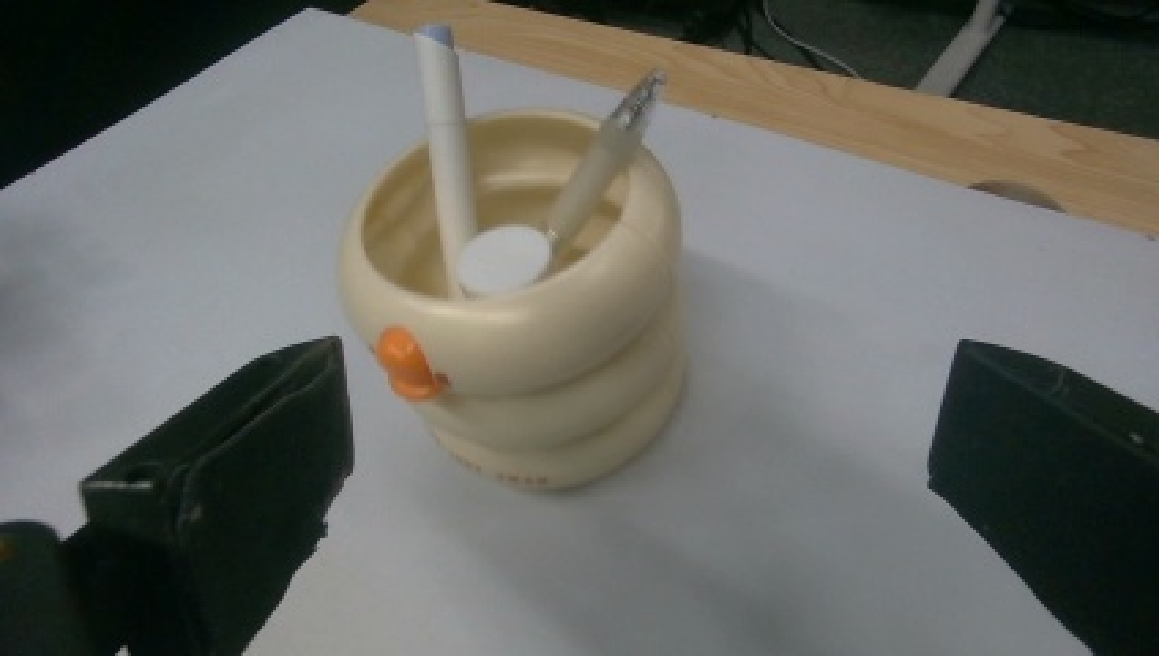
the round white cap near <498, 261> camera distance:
15cm
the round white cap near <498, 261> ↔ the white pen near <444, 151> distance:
5cm
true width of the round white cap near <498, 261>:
2cm
